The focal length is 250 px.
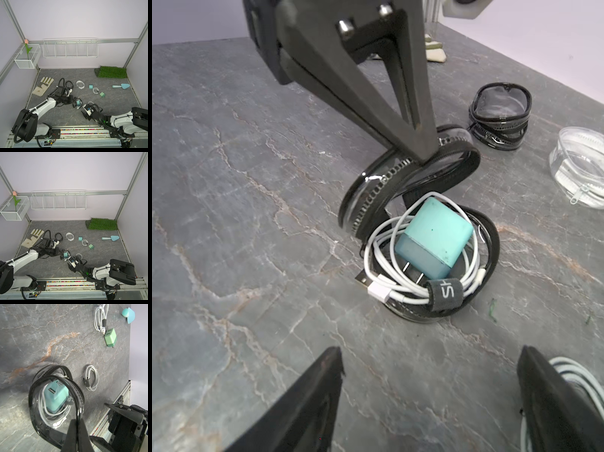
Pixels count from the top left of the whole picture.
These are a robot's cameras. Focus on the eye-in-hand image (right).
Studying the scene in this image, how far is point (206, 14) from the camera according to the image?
0.452 meters

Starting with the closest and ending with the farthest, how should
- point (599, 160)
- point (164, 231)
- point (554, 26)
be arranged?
point (164, 231) < point (599, 160) < point (554, 26)

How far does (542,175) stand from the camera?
0.906ft

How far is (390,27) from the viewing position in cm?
10.6

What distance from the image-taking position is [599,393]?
14.0 cm

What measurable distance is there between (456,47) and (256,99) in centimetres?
44.6

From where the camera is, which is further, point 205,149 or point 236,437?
point 205,149

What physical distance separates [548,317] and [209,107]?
15.75 inches

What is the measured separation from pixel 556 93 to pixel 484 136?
0.281 m

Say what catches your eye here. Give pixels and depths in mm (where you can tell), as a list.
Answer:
- teal adapter (437, 239): 145 mm
- open black-rimmed case (489, 250)
- coiled white cable (390, 235)
- loose cable (578, 376)

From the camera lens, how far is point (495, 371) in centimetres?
15.3

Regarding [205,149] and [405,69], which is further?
[205,149]

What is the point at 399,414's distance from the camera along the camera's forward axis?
144 mm

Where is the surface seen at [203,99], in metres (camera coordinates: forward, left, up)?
(0.339, 0.198, 0.138)

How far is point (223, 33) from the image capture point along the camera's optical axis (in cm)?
46.6

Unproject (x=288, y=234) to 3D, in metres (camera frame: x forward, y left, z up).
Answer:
(0.221, 0.068, -0.006)

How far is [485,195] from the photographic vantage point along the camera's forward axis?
9.95 inches

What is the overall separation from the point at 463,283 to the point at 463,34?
720mm
